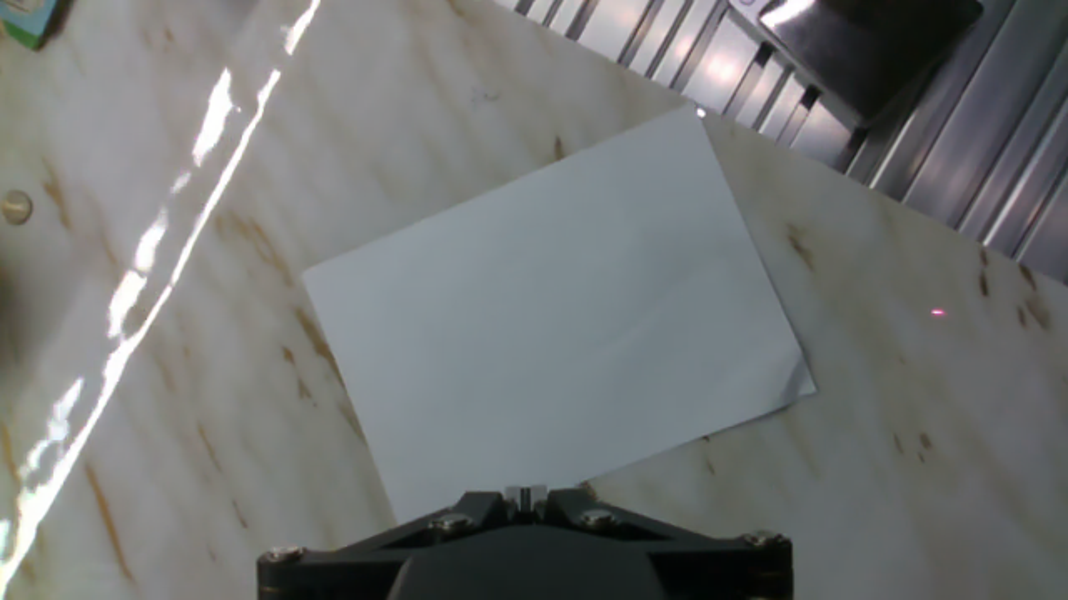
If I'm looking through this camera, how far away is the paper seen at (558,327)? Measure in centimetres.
I'd estimate 51.5 centimetres.
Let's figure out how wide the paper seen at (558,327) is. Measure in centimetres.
Close to 20.6 centimetres.
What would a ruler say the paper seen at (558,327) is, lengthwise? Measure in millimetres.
Looks like 293 millimetres.
